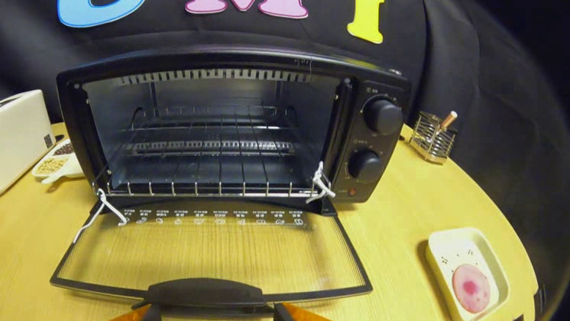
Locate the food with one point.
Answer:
[472,287]

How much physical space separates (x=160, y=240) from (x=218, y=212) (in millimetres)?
79

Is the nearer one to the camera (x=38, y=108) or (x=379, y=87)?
(x=379, y=87)

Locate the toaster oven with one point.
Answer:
[223, 129]

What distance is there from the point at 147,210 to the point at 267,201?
0.15 m

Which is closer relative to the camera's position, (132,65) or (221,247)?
(132,65)

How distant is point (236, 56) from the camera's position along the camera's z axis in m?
0.18

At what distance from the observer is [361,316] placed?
17.8cm

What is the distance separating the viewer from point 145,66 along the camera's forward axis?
169mm

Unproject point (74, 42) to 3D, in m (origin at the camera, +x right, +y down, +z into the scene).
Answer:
(-0.567, -0.473, 0.479)

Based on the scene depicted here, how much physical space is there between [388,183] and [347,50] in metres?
0.62

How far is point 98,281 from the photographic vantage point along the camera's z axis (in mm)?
159

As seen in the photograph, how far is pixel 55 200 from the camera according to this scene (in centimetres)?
25.9

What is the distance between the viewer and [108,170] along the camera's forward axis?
23.2 cm

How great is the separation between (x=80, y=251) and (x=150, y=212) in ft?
0.34

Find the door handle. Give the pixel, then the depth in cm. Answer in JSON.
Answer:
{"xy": [205, 294], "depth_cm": 15.5}

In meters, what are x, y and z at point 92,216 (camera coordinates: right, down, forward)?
(-0.221, 0.067, 0.221)

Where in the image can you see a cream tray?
(446, 251)

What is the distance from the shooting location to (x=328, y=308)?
18.5cm

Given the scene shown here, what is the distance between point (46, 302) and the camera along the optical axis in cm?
11.7

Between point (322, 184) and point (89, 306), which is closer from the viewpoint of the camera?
point (89, 306)
